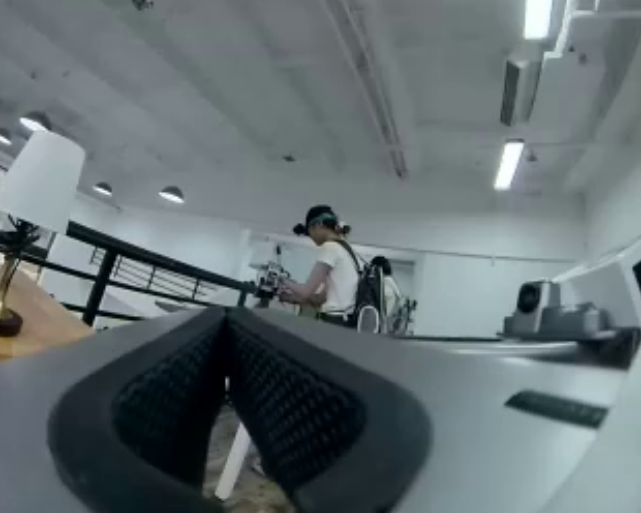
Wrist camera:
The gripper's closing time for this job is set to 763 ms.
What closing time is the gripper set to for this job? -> 763 ms
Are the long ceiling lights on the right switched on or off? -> Switched on
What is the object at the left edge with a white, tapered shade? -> A table lamp
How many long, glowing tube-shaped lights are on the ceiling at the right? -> Two
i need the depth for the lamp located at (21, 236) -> Roughly 0.41 m from the viewpoint.
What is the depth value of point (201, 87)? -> About 3.69 m.
